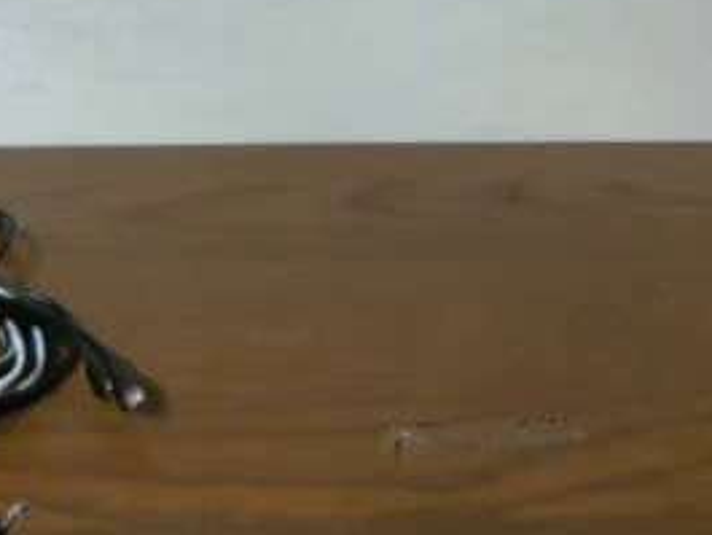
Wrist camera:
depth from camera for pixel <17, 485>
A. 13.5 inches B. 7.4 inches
A

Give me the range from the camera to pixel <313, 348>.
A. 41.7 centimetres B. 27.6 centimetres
A

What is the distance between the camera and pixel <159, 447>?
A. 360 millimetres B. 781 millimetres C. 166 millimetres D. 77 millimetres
A

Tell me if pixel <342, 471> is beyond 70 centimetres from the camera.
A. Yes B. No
B

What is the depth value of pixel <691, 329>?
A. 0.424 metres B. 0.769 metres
A

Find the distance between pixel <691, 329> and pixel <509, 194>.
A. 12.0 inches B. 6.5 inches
B

